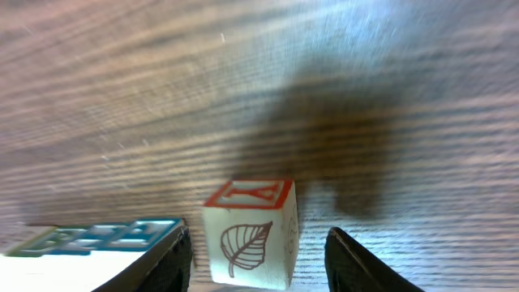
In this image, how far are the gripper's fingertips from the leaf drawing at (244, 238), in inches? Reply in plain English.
The gap between the jaw tips and the leaf drawing at (244, 238) is about 0.4 inches.

